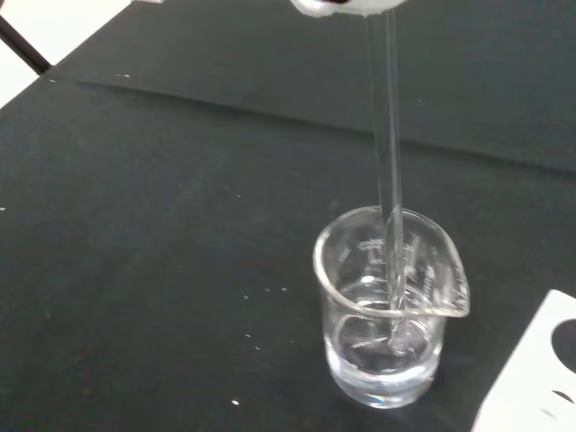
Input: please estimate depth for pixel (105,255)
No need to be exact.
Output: About 41 cm.
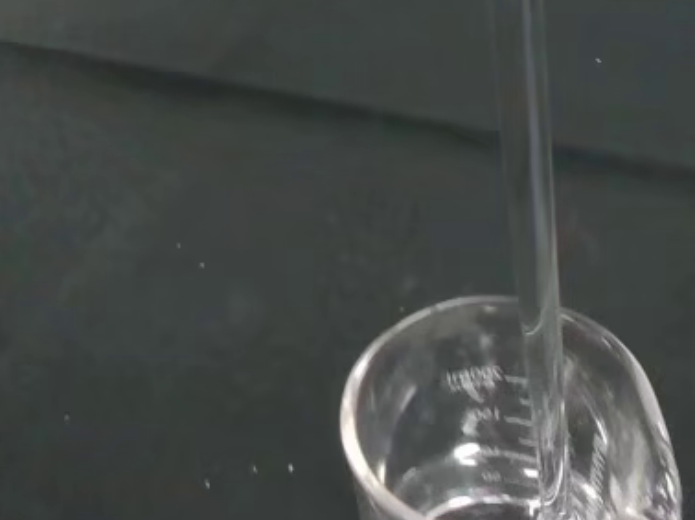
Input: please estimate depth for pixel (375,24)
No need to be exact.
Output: About 52 cm.
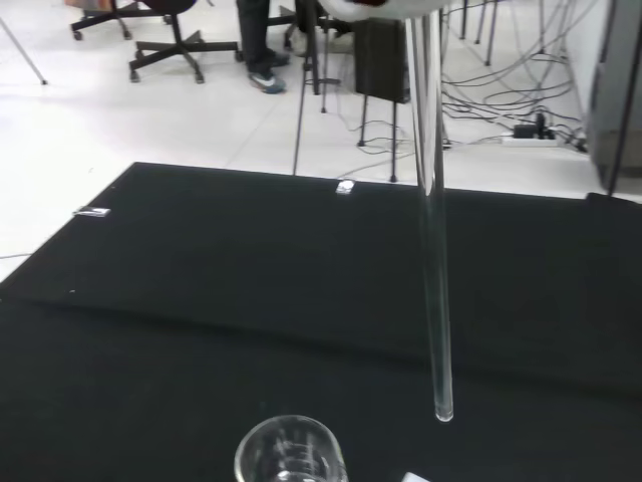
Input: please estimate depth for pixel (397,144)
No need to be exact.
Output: About 253 cm.
